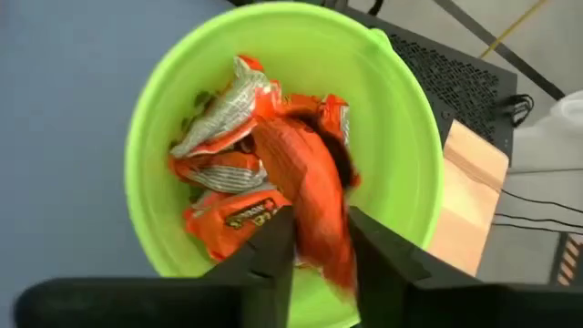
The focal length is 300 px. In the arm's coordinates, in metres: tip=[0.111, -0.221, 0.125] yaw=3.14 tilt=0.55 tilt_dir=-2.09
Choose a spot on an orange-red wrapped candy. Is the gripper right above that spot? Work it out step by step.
Orange-red wrapped candy: at (305, 186)
Where the gripper would land: (258, 207)
Offset right in the picture ≈ -0.012 m, ignoring height (the point only appears right of the landing spot because of the viewpoint)
Offset up in the picture ≈ 0.009 m
Picture right, in the arm's axes = (cos(yaw), sin(yaw)) = (cos(3.14), sin(3.14)) = (-1.000, 0.002)
Picture up, in the arm's axes = (-sin(yaw), cos(yaw)) = (-0.002, -1.000)
Move = offset right × picture right + offset up × picture up = -0.012 × (-1.000, 0.002) + 0.009 × (-0.002, -1.000) = (0.012, -0.009) m
Target = tip + move = (0.111, -0.221) + (0.012, -0.009) = (0.123, -0.230) m
Distance to move = √(0.012² + (-0.009)²) = 0.015 m
Lined up (within 0.02 m)? 0.015 < 0.02, so yes
